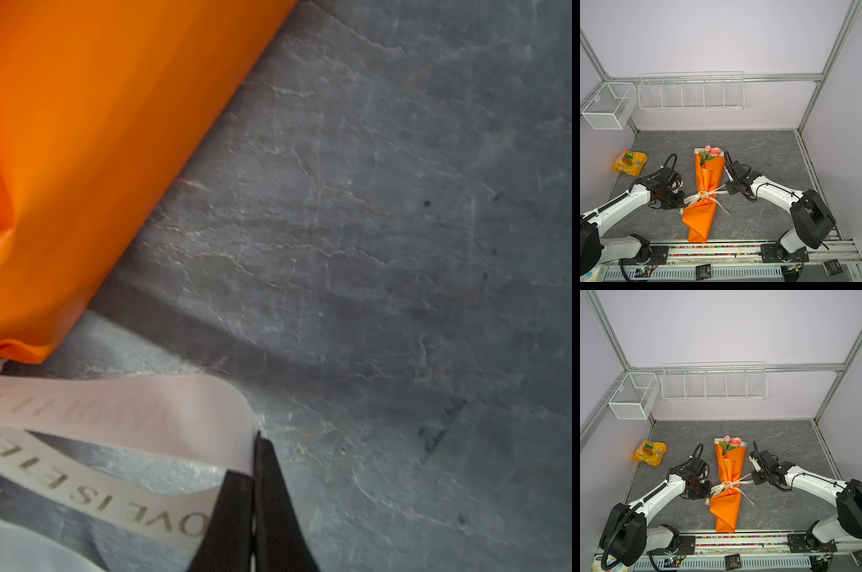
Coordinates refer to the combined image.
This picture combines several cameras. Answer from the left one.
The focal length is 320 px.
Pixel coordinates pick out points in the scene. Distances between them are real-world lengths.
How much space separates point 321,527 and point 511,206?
171 mm

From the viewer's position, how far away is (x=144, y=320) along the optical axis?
0.155 meters

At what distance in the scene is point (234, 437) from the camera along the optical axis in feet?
0.332

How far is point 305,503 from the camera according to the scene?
161 millimetres

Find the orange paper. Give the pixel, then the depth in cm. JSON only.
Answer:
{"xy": [26, 148], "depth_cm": 8.4}

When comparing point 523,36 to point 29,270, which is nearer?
point 29,270

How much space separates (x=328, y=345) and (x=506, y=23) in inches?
6.74

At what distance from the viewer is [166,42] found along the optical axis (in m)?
0.092

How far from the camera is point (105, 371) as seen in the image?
154mm

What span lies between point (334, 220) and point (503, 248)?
0.081 metres

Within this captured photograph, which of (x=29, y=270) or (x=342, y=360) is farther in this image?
(x=342, y=360)

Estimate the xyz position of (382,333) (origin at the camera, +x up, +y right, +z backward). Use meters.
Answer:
(-0.021, 0.046, -0.163)

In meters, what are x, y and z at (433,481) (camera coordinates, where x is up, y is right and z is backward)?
(-0.087, 0.069, -0.165)

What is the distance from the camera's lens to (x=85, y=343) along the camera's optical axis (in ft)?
0.503

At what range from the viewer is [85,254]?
0.358ft

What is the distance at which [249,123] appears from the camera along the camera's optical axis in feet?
0.518

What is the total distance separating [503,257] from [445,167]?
49 millimetres
